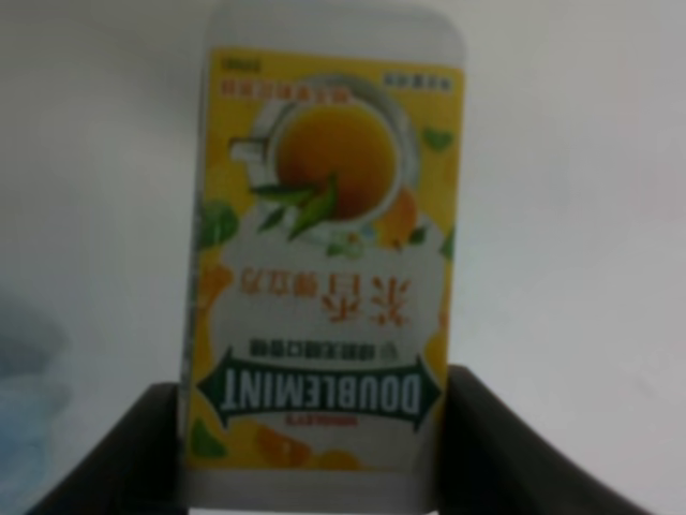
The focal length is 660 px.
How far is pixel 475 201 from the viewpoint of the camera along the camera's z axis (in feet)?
0.719

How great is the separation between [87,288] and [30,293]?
1.8 cm

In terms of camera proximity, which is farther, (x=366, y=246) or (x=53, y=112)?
(x=53, y=112)

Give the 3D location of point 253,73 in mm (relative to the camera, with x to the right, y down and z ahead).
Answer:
(-15, -31, 104)

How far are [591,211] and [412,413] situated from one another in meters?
0.145

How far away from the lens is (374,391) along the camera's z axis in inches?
4.13

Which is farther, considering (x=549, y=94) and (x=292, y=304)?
(x=549, y=94)

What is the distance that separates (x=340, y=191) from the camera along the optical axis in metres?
0.105

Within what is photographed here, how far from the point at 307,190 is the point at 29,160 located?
0.143 m

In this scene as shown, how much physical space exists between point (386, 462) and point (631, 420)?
0.175 metres

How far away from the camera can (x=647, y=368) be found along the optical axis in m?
0.240

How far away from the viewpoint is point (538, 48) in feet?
0.676

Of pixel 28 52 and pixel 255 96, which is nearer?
pixel 255 96

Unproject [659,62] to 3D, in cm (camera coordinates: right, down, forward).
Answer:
(9.7, -6.5, 20.8)

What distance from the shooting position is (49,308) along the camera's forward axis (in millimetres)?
224

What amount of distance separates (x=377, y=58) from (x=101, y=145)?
0.438ft

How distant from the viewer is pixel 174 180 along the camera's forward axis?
0.701ft

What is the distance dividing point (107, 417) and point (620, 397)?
0.611 ft

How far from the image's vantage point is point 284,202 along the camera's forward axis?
0.341 feet

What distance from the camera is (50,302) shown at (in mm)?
224

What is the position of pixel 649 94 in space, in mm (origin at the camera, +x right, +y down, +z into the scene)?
(96, -56, 212)
